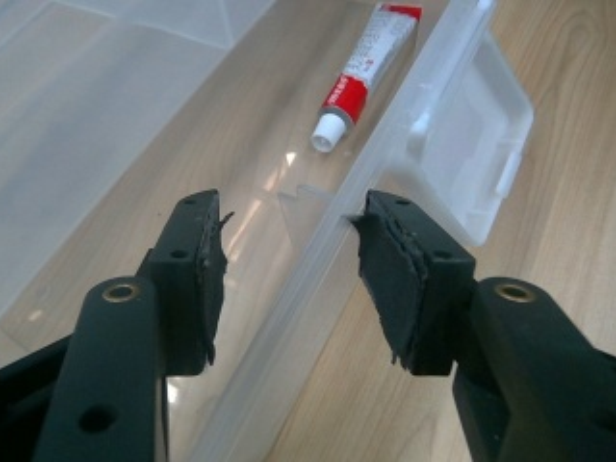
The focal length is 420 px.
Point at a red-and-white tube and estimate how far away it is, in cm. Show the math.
Location: (393, 20)
Edges: (346, 66), (376, 83)
Apparent span = sqrt((376 - 346)^2 + (83 - 66)^2) = 34 px
Real span ≈ 2.0 cm
Depth = focal length * real span / apparent span = 420 * 2.0 / 34 = 24.7 cm
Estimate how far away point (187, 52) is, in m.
0.30
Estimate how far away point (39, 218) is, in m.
0.25
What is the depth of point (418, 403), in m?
0.17
